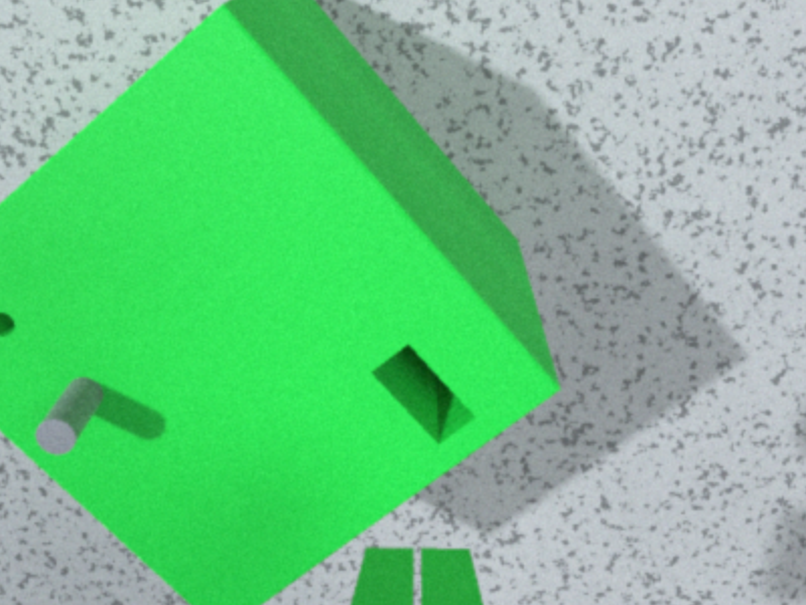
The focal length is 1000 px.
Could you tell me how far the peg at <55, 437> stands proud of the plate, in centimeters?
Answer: 1.4 cm
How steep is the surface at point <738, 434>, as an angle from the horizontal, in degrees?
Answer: 0°
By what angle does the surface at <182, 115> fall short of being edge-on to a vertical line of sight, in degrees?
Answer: 90°
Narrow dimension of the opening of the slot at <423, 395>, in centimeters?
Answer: 0.8 cm
